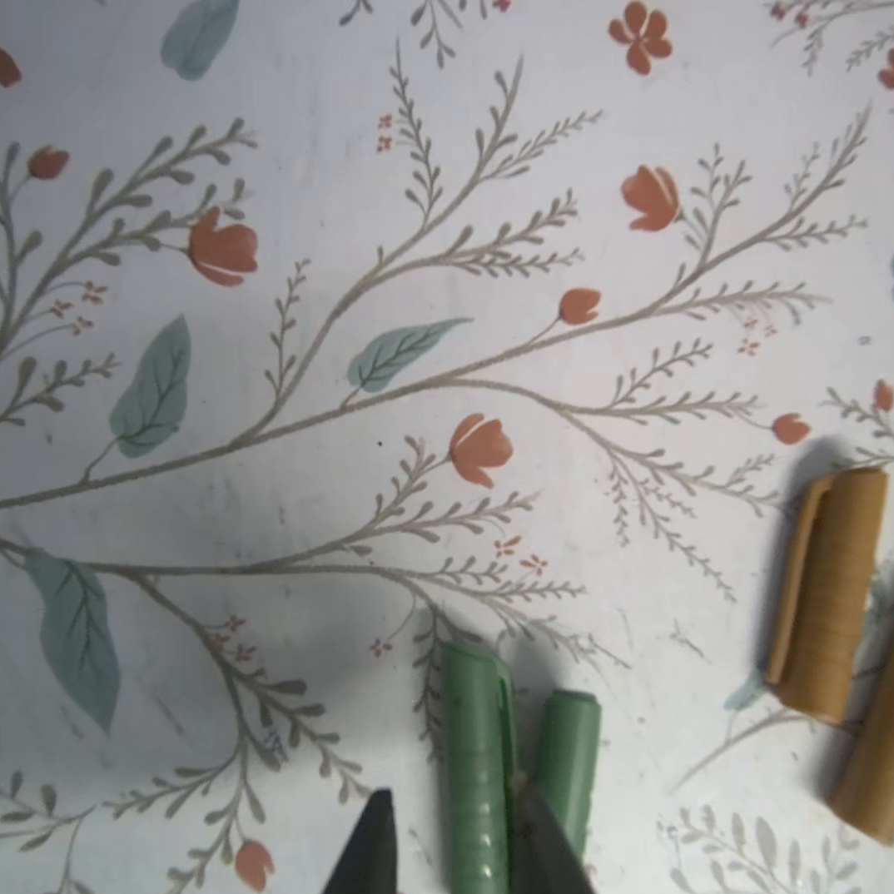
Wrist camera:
The left/right gap between the gripper fingers and the green pen cap located at 478,779 measures 0.2 inches to the right.
From where the picture was taken, the green pen cap located at 478,779 is about 4.7 inches away.
